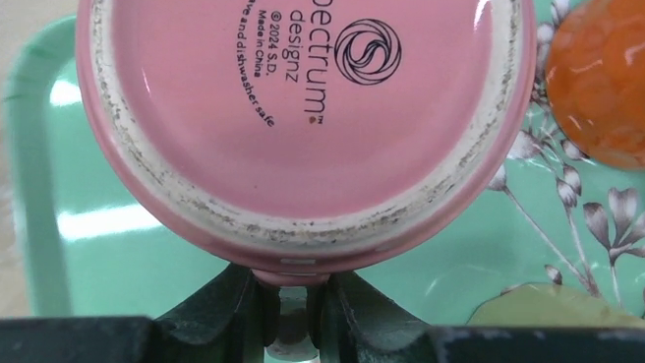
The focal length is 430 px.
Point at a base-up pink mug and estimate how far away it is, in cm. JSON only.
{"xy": [307, 81], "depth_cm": 8.3}
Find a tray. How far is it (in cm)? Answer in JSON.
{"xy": [109, 266], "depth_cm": 21.5}
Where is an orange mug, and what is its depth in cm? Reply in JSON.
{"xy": [625, 66], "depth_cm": 15.4}
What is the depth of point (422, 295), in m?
0.21
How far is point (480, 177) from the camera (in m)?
0.08
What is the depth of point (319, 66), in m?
0.08
